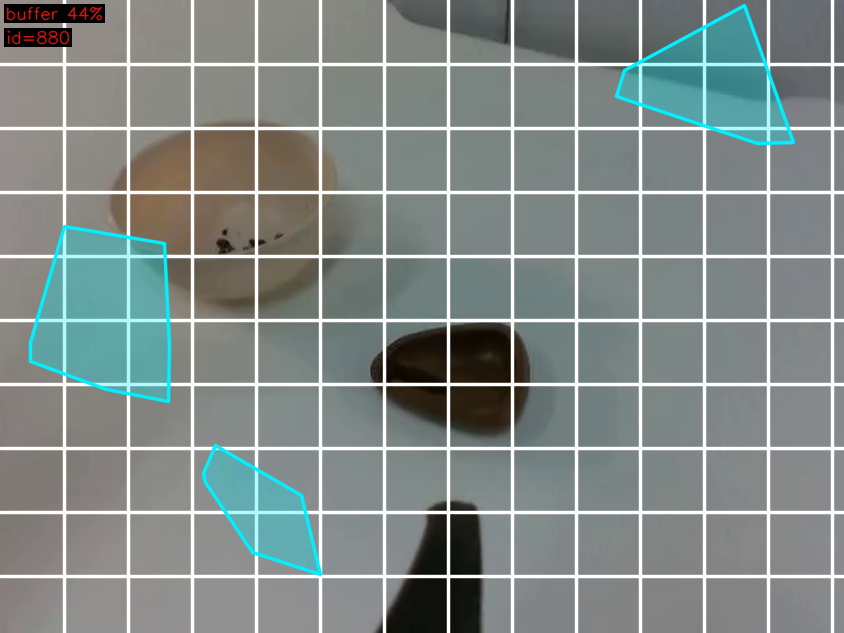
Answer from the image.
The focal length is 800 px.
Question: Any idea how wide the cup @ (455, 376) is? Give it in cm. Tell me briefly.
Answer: The cup @ (455, 376) measures 6.2 centimetres across.

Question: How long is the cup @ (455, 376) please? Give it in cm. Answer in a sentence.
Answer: In the real world, the longest dimension of the cup @ (455, 376) is about 9.4 centimetres.

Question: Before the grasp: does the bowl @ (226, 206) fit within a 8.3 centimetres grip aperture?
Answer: No.

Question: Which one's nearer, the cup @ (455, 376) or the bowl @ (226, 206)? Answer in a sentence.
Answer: Between the cup @ (455, 376) and the bowl @ (226, 206), the one that comes first in depth is the cup.

